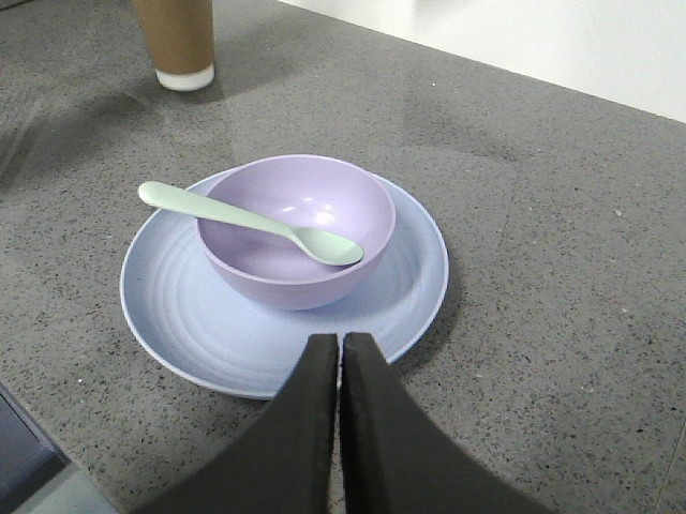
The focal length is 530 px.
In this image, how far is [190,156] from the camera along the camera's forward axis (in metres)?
0.511

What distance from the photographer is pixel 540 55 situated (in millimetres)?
615

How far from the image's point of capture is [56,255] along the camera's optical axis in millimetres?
413

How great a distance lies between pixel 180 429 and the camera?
306mm

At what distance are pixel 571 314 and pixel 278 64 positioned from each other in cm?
46.4

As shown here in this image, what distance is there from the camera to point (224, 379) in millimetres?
314

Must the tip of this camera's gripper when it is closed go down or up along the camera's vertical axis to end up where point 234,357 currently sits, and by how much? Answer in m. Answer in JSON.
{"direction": "down", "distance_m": 0.045}

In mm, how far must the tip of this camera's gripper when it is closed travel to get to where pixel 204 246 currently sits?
218

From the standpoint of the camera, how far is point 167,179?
1.588ft

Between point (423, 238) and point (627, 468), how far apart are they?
0.186 meters

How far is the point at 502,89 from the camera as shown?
0.613 meters

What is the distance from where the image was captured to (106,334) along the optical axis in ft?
1.170

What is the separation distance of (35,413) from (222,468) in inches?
12.04

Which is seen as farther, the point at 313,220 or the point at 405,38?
the point at 405,38

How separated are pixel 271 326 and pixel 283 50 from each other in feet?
1.502

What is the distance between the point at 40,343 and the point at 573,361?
1.132 feet

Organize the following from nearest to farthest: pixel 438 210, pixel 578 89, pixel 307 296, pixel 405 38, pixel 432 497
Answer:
pixel 432 497 → pixel 307 296 → pixel 438 210 → pixel 578 89 → pixel 405 38

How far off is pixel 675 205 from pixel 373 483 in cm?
49.2

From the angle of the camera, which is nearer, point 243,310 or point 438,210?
point 243,310

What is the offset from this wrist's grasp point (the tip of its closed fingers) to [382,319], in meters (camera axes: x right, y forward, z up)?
(0.028, 0.237, -0.025)

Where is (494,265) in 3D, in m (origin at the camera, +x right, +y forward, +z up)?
(0.117, 0.405, -0.020)

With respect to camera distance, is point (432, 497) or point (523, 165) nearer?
point (432, 497)

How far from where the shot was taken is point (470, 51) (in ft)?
2.197

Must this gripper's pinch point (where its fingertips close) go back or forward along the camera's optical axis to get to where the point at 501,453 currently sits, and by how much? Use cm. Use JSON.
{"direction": "forward", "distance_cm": 17.6}

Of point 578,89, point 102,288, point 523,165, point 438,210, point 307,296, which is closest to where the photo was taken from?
point 307,296

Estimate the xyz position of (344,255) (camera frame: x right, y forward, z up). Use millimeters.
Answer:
(3, 384, -12)

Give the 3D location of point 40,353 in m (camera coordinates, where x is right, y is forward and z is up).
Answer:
(-0.192, 0.345, -0.074)
